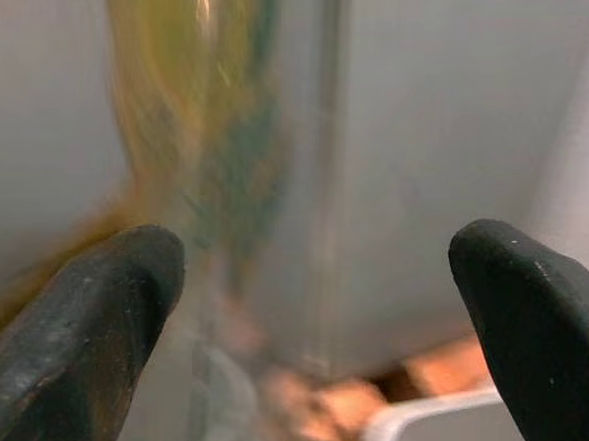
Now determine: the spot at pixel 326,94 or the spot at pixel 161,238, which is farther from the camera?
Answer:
My answer is the spot at pixel 326,94.
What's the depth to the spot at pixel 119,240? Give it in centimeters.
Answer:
It's about 7.9 cm away.
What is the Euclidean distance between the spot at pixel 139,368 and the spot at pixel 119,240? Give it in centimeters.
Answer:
Approximately 2.4 cm.
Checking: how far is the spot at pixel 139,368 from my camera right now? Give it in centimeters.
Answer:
8.3 cm or so.
